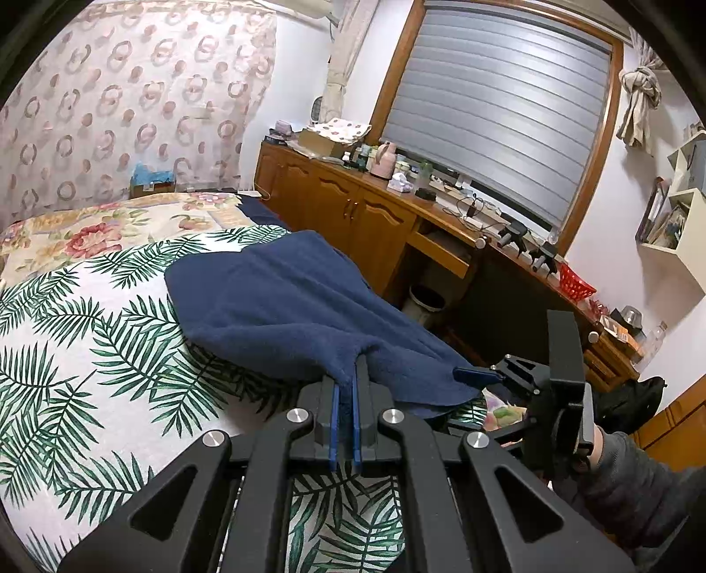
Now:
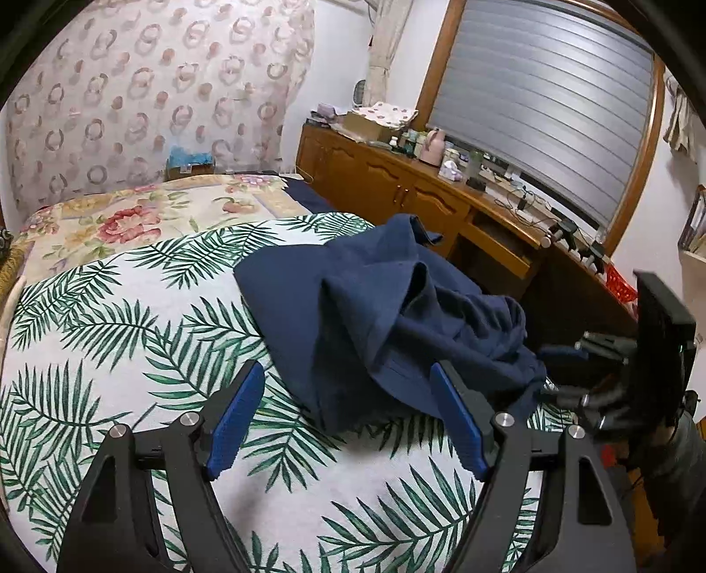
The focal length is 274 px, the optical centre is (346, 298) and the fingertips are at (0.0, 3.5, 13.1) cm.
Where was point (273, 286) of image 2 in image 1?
[191, 285]
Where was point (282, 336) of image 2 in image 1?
[192, 322]
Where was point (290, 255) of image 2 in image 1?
[208, 260]
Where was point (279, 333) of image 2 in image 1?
[190, 321]
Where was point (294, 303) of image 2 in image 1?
[204, 298]
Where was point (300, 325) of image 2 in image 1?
[204, 314]
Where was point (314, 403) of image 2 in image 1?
[209, 372]
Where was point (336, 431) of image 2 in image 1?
[222, 394]
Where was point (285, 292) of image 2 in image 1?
[198, 290]
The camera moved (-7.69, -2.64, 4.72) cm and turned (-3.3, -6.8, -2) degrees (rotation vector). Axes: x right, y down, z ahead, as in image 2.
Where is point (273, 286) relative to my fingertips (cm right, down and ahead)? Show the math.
In image 1: (191, 285)
Lens distortion: too large to triangulate
Depth ≈ 25.4 cm
Right of the camera = (x − centre x) × depth ÷ focal length = (273 − 346) × 25.4 ÷ 274 = -6.8 cm
Down from the camera = (y − centre y) × depth ÷ focal length = (286 − 298) × 25.4 ÷ 274 = -1.1 cm
Offset = (right, down, depth) − fingertips = (-6.8, -1.1, 25.4) − (0.0, 3.5, 13.1) = (-6.8, -4.6, 12.3) cm
Would closing now pinch that exact spot? no
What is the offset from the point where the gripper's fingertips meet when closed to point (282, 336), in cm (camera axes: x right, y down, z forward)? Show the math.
In image 1: (192, 322)
Lens distortion: too large to triangulate
Depth ≈ 21.9 cm
Right of the camera = (x − centre x) × depth ÷ focal length = (282 − 346) × 21.9 ÷ 274 = -5.1 cm
Down from the camera = (y − centre y) × depth ÷ focal length = (336 − 298) × 21.9 ÷ 274 = 3.0 cm
Offset = (right, down, depth) − fingertips = (-5.1, 3.0, 21.9) − (0.0, 3.5, 13.1) = (-5.1, -0.5, 8.8) cm
Would closing now pinch that exact spot? no
